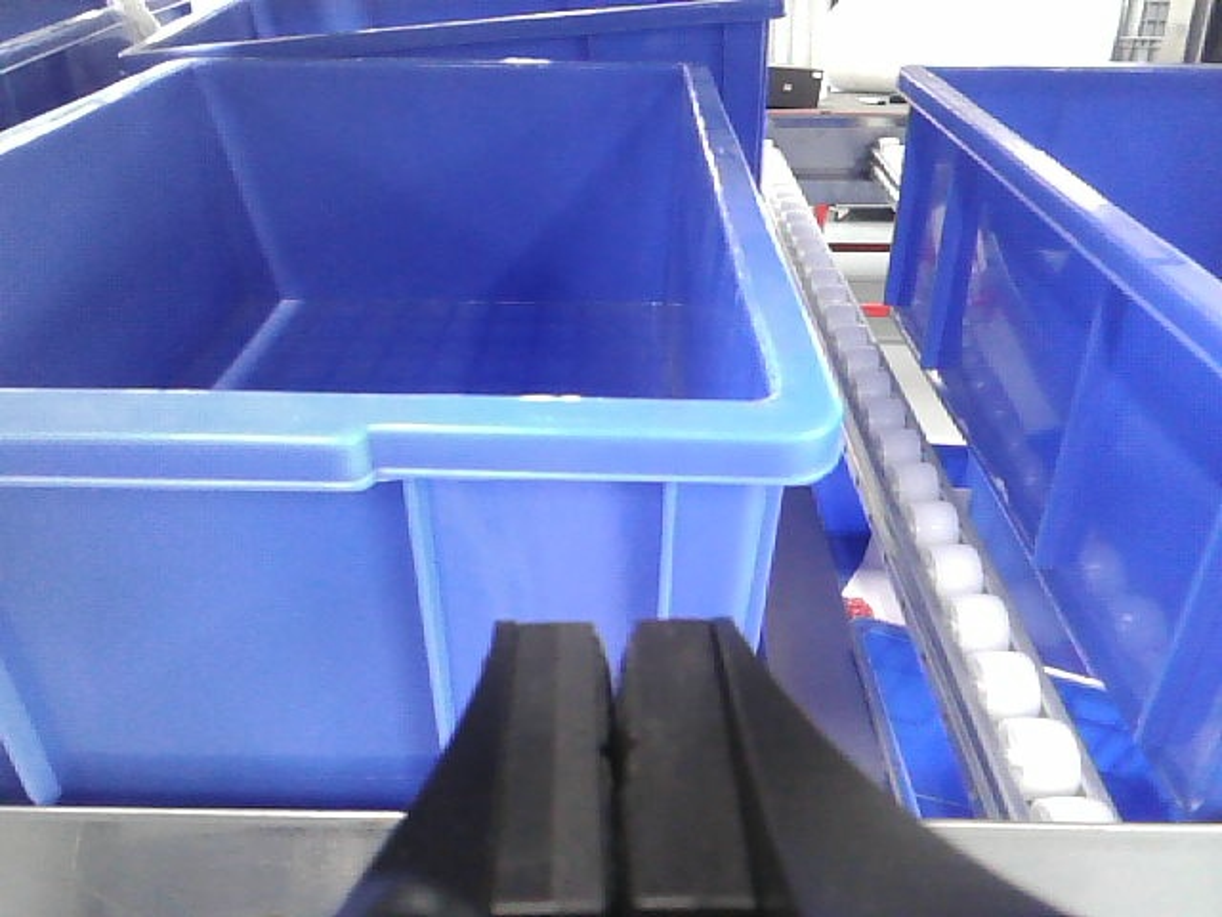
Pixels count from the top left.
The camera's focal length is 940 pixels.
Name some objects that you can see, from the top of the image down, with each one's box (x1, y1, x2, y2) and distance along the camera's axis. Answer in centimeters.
- blue plastic bin: [0, 0, 191, 128]; 72.7 cm
- blue plastic bin: [0, 59, 840, 806]; 59.7 cm
- blue plastic bin: [888, 67, 1222, 818]; 41.8 cm

